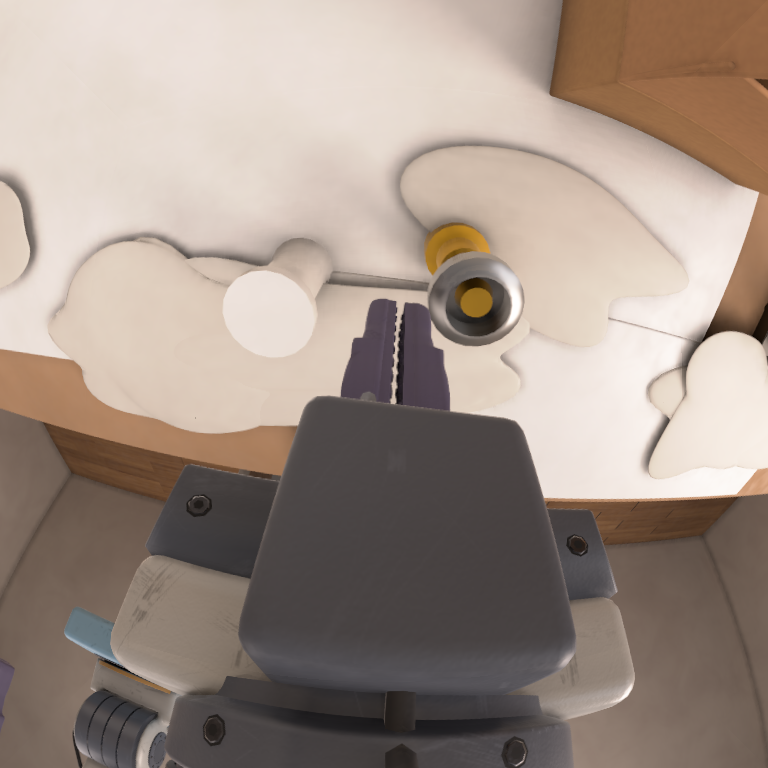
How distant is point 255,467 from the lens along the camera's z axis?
0.439 m

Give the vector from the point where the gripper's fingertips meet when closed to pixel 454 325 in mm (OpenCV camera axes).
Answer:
(29, 0, 20)

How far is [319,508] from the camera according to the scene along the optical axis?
0.036 meters

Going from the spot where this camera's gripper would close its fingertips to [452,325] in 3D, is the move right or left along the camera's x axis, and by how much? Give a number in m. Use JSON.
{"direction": "right", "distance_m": 0.027}

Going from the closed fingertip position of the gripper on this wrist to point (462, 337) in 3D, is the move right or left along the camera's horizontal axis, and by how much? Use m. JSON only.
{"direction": "right", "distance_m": 0.033}

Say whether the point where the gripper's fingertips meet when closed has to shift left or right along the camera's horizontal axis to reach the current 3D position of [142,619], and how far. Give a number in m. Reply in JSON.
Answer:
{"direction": "left", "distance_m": 0.040}

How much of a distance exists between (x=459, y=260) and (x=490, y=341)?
4.6cm

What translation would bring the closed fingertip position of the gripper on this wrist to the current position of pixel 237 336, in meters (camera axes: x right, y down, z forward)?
(-0.094, 0.001, 0.049)

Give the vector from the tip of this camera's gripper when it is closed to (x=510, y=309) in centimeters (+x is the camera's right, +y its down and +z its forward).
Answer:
(5.5, -0.7, 0.8)

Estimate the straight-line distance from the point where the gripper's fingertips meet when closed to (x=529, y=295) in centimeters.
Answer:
14.5

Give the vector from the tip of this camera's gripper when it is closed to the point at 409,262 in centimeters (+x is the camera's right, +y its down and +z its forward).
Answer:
(1.2, -5.9, 10.0)

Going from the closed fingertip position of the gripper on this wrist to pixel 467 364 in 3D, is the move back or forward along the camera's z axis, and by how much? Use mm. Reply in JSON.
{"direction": "forward", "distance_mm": 138}

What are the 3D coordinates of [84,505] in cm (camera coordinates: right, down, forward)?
(-182.1, 73.9, 172.1)

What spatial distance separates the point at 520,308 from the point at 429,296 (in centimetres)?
4.6

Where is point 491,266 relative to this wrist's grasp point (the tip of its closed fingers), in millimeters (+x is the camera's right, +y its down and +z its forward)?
(43, -25, -2)

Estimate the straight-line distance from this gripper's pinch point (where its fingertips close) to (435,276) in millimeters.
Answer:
31

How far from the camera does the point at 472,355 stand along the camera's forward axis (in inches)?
11.72

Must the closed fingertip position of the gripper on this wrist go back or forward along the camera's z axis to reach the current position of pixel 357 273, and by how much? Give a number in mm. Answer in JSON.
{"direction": "forward", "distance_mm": 107}

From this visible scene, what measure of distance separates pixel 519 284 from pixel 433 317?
0.045m

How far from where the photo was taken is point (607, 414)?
13.32 inches
